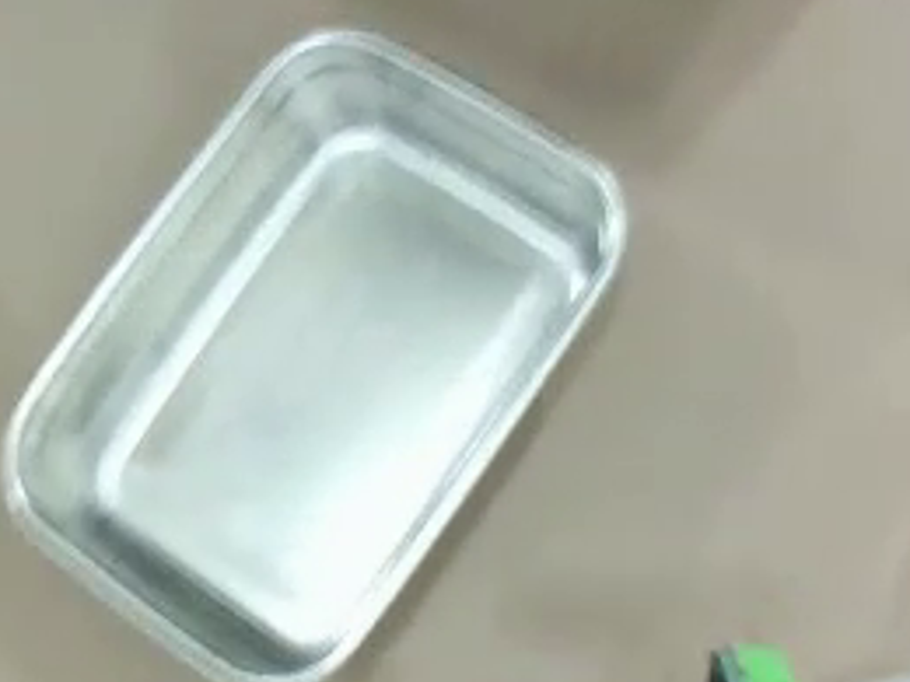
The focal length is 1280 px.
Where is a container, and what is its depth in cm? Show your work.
Location: (355, 292)
Edges: (124, 614), (488, 101)
Apparent span = √((488 − 124)² + (614 − 101)²) = 629 px
Actual span ≈ 19.6 cm
Depth = focal length × actual span / apparent span = 1280 × 19.6 / 629 = 39.9 cm
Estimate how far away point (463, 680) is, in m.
0.399
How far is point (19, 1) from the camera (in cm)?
48.2
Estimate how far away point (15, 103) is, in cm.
47.3
